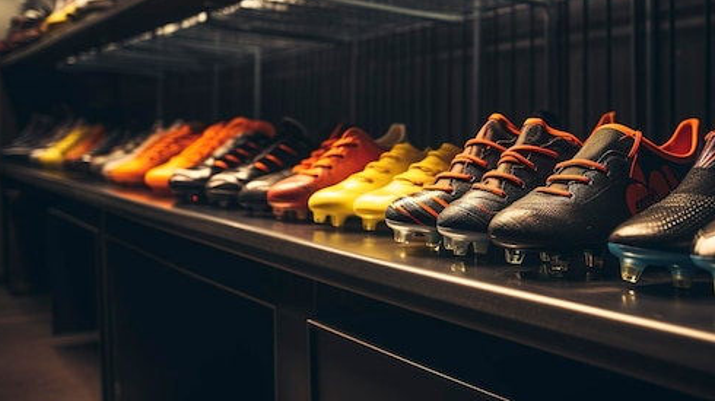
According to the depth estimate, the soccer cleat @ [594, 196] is 1.165 meters from the camera.
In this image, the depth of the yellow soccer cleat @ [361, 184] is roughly 1.596 meters.
